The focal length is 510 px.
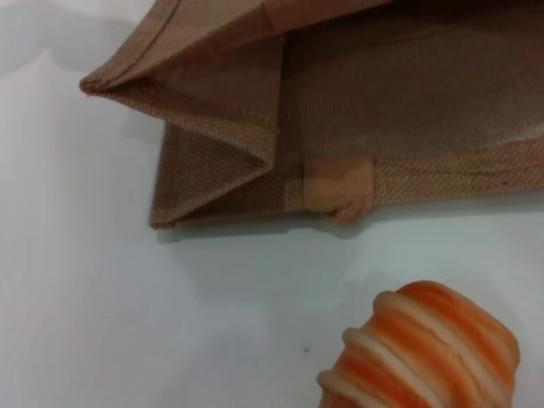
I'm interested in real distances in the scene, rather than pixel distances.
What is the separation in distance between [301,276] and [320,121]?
3.57 inches

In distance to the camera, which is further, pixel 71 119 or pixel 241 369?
pixel 71 119

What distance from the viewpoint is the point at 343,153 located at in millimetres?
276

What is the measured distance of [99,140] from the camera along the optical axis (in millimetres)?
319

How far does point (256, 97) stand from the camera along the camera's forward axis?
0.832 feet

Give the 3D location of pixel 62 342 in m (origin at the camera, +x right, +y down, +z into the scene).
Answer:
(-0.102, 0.065, 0.247)

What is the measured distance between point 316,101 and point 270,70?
0.118ft

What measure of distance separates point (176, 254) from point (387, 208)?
11.4cm

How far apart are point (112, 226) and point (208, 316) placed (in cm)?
7.9

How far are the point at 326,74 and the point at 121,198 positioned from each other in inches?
5.55

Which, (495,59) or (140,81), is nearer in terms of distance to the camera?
(140,81)

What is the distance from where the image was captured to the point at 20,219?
0.951 ft

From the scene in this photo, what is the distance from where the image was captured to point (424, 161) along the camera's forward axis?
10.57 inches

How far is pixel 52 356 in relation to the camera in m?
0.243

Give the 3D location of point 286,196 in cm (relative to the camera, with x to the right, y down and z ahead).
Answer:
(0.5, -0.4, 26.6)

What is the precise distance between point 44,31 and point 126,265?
0.219 meters

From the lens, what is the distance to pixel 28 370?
241 mm

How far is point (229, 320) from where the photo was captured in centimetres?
24.6

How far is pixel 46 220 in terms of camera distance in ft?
0.945

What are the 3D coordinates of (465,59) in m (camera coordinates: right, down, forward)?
(0.112, -0.087, 0.309)
